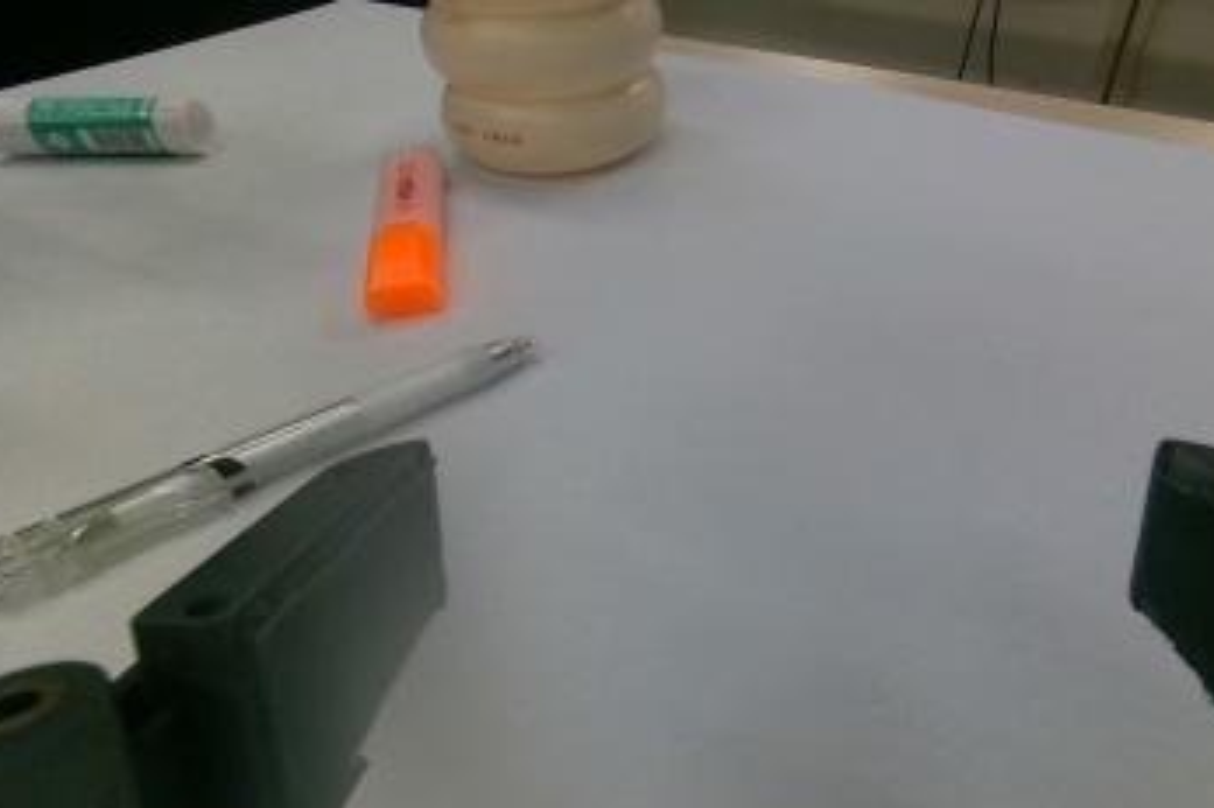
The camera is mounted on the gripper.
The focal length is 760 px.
Looking at the picture, would you say the highlighter at (407,229) is left or right of the green label at (92,124)?
right
Suppose the fingers open to 51 millimetres. Is the green label at (92,124) narrow enough to slip between them? Return a boolean.
True
